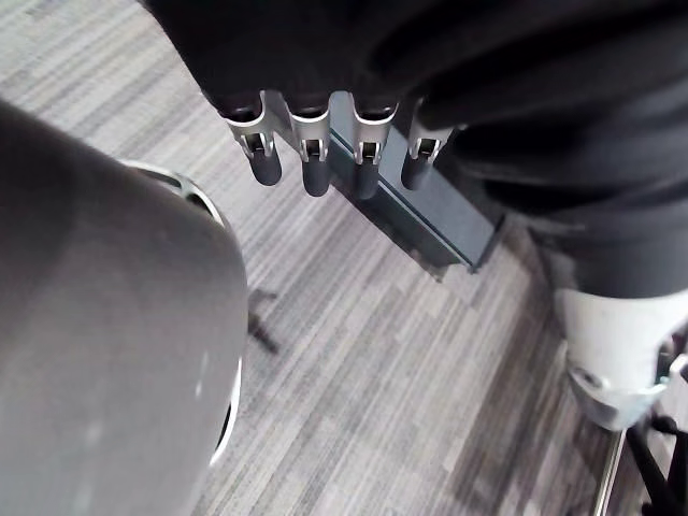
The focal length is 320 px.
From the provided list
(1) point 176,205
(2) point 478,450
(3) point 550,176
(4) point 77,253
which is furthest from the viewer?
(2) point 478,450

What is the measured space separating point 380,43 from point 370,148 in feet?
0.253

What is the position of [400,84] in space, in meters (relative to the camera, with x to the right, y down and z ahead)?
(0.010, -0.039, 0.069)

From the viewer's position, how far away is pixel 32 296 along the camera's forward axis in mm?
78

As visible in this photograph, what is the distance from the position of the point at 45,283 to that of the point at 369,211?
2.095 feet

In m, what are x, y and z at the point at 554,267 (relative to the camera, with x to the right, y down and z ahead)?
(0.056, 0.000, 0.091)

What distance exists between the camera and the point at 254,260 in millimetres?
600

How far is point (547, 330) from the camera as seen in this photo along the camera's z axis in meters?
0.850

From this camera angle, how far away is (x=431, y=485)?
0.670 m

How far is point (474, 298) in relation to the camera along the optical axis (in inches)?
30.47

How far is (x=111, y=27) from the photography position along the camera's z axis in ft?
1.825

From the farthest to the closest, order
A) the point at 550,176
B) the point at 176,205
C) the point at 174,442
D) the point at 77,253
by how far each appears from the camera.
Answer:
the point at 176,205 > the point at 174,442 > the point at 77,253 > the point at 550,176

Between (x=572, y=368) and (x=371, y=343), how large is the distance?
557 millimetres

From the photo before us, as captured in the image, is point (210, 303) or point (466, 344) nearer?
point (210, 303)

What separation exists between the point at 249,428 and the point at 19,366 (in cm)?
56.5

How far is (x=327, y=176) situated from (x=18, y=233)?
113mm

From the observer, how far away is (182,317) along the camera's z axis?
4.65 inches

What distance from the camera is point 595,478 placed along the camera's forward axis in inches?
33.09

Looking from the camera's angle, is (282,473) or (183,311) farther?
(282,473)

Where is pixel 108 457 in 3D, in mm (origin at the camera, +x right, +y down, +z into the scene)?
(-69, 54, 92)

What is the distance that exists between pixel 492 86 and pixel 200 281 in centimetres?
11.8

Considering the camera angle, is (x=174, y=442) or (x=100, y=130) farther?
(x=100, y=130)

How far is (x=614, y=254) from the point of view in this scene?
76 millimetres
